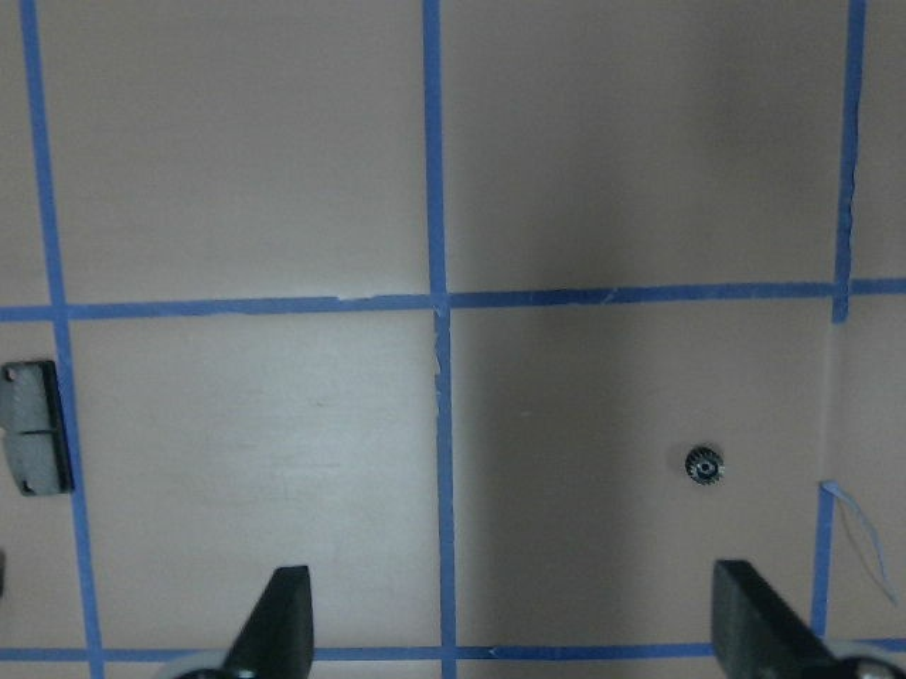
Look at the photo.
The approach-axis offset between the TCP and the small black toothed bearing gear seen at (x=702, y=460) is 251 mm.
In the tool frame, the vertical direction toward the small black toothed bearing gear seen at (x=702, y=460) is down.
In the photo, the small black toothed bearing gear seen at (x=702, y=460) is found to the right of the gripper.
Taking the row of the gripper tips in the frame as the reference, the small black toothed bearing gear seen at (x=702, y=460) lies above it.
